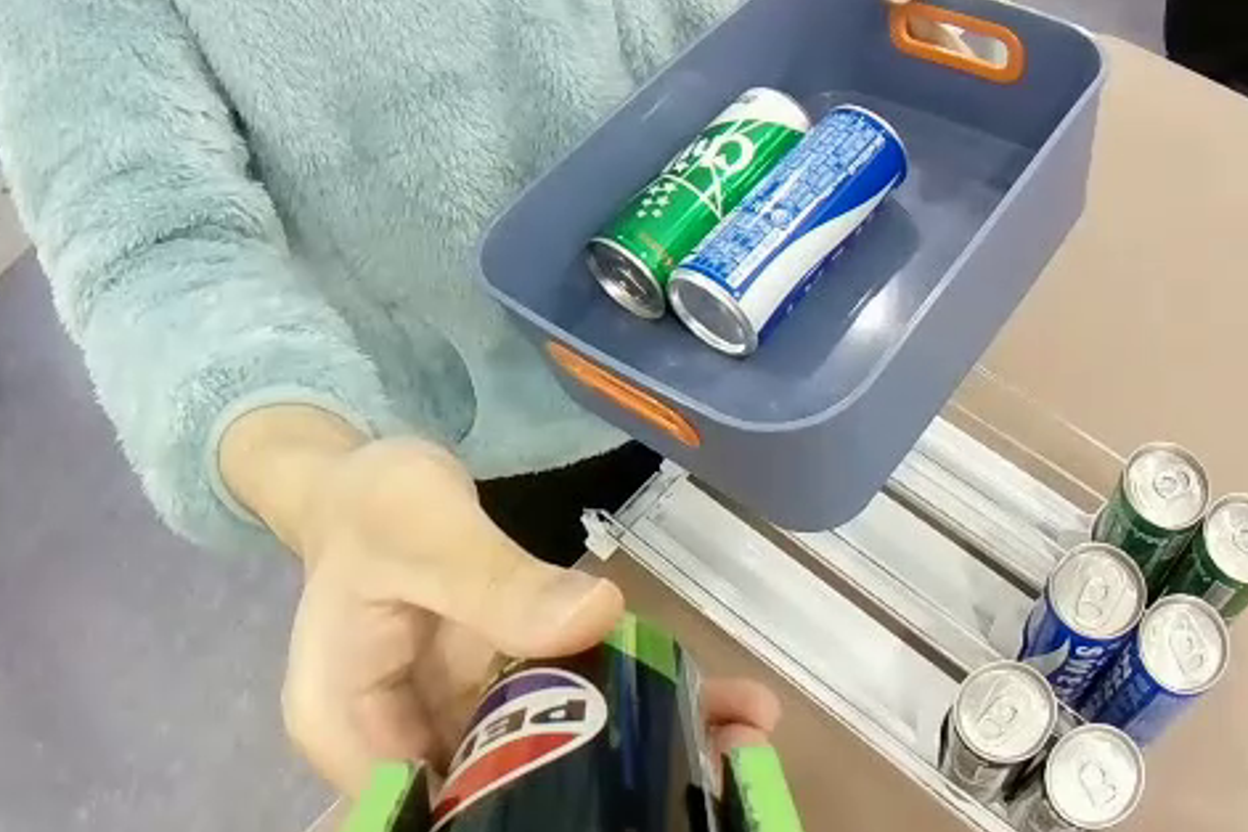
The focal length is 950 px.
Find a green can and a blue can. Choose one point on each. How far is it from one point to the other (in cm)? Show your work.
Green can: at (740, 147), depth ≈ 43.8 cm
Blue can: at (775, 242), depth ≈ 40.4 cm
Offset across the image ≈ 5.8 cm
Depth offset = 43.8 - 40.4 = 3.4 cm
Straight-line distance = √(offset across the image² + depth offset²) = √(5.8² + 3.4²) = 6.7 cm
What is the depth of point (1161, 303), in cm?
63.9
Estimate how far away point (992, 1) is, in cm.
38.9
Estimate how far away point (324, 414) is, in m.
0.325
